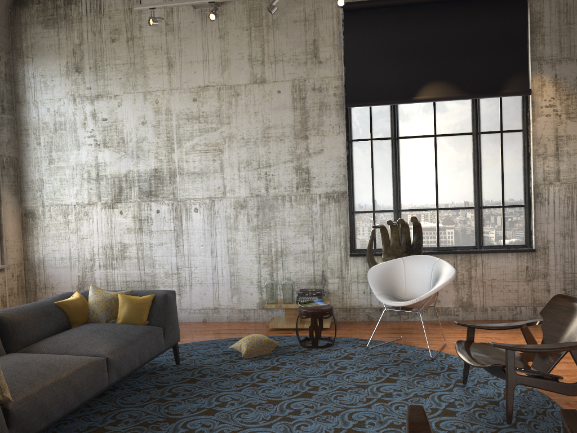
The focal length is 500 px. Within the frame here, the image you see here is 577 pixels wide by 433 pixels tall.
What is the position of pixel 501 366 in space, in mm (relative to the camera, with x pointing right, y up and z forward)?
(1556, -981, 3653)

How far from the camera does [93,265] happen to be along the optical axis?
7807 millimetres

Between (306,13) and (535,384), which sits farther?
(306,13)

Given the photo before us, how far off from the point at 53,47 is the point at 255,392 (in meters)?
6.37

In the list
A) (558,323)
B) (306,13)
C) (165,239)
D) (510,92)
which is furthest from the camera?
(165,239)

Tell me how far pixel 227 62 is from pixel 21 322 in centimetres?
471

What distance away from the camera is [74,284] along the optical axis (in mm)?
7865

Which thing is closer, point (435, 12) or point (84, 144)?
point (435, 12)

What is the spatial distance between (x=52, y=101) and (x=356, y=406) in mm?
6636

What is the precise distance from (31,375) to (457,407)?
313cm

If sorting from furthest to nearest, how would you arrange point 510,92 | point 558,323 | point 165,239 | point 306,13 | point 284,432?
1. point 165,239
2. point 306,13
3. point 510,92
4. point 558,323
5. point 284,432

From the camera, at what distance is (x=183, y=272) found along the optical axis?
7.59m

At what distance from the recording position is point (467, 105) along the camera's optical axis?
6978 millimetres

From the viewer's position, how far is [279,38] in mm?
7225

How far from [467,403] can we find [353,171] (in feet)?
13.1

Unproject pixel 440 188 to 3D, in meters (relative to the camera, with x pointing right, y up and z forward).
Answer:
(2.15, 0.63, 7.08)

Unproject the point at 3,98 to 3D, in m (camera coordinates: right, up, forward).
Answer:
(-4.37, 2.05, 7.66)

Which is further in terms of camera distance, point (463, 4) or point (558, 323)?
point (463, 4)

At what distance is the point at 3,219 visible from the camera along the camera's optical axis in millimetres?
7568

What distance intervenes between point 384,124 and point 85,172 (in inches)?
181

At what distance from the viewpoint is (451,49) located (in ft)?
22.5

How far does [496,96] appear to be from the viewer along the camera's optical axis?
22.0 feet

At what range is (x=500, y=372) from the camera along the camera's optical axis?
3.75 metres
